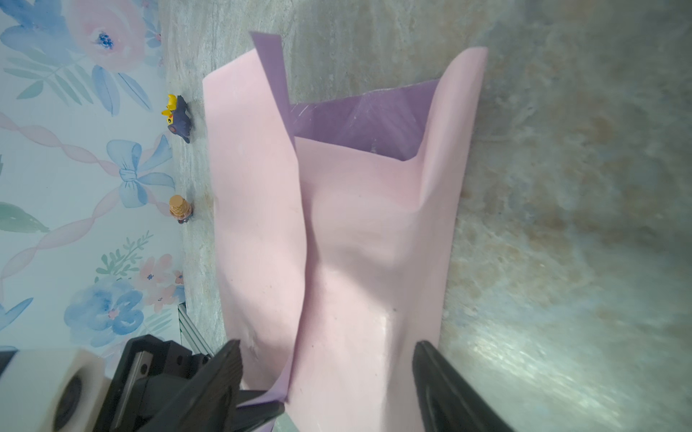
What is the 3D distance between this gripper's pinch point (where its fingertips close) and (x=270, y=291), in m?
0.07

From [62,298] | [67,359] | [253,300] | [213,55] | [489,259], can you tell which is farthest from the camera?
[62,298]

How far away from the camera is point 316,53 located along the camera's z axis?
0.675 ft

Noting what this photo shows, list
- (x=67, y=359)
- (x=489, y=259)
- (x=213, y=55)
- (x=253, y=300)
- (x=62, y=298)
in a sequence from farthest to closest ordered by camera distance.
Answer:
(x=62, y=298)
(x=213, y=55)
(x=253, y=300)
(x=489, y=259)
(x=67, y=359)

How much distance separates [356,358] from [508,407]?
98 mm

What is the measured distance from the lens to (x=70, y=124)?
47.7cm

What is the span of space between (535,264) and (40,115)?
74.3 cm

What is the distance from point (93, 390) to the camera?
125 mm

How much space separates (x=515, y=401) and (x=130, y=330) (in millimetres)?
774

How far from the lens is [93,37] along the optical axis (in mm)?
483

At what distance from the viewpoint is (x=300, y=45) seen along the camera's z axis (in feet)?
0.72

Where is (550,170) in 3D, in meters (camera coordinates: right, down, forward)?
(0.105, -0.020, 0.114)

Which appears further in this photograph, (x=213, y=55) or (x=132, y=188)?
(x=132, y=188)

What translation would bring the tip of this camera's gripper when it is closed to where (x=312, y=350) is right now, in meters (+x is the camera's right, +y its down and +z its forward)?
(-0.008, 0.021, 0.042)

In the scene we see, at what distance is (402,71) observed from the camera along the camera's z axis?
0.16m

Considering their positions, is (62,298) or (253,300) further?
(62,298)

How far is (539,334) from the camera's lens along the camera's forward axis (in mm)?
124

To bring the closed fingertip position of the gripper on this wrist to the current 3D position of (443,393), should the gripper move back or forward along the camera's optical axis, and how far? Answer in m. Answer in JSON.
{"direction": "back", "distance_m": 0.027}

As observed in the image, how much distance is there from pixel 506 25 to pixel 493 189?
75 millimetres

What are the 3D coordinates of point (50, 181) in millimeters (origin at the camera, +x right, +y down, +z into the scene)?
(-535, -63, 468)

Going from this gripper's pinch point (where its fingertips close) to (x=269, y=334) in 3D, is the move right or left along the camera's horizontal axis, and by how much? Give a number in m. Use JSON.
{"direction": "left", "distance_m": 0.037}

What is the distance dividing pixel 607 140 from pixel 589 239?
40mm

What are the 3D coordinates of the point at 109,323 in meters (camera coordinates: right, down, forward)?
(-0.512, 0.235, 0.567)

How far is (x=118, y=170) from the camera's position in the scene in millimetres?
538

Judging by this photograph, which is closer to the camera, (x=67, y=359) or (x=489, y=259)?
(x=67, y=359)

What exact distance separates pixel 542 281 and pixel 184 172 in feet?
1.83

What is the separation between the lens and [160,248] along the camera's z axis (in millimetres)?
619
